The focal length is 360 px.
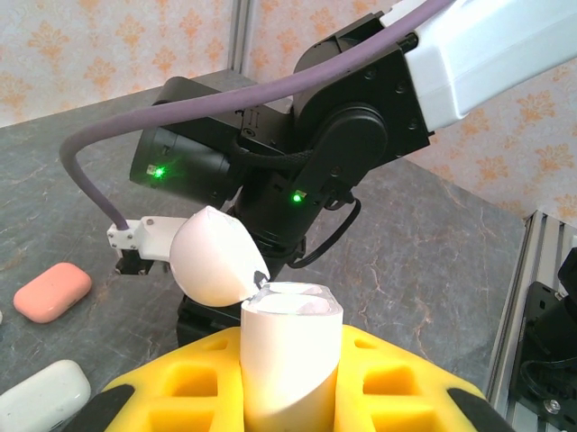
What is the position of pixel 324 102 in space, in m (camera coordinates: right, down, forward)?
(0.020, -0.057, 0.175)

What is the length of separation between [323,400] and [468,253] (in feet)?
1.72

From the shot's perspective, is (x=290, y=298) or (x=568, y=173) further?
(x=568, y=173)

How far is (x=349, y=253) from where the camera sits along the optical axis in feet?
1.54

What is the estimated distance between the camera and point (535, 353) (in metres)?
0.40

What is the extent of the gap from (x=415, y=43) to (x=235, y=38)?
767mm

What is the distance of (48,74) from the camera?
0.56m

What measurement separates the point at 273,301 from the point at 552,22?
7.11 inches

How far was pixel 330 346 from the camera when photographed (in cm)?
6.7

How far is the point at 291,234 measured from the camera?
242mm

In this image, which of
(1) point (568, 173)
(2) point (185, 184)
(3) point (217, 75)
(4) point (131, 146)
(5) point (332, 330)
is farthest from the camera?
(3) point (217, 75)

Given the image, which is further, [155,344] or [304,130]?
[155,344]

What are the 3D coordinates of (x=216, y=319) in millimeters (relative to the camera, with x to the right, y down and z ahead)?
(-49, 75, 257)

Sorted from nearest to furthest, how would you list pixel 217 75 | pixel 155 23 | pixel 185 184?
pixel 185 184 → pixel 155 23 → pixel 217 75

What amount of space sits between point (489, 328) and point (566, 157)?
0.36 m

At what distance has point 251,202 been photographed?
235 millimetres

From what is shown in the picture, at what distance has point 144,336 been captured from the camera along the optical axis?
33.3cm

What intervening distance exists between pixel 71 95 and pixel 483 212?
73.3cm

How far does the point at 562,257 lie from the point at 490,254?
133mm

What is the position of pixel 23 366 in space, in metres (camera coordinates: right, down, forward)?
(-0.217, 0.125, 0.293)

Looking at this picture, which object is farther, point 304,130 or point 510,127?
point 510,127

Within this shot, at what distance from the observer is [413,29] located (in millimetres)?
157

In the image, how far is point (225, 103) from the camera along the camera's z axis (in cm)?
13.7
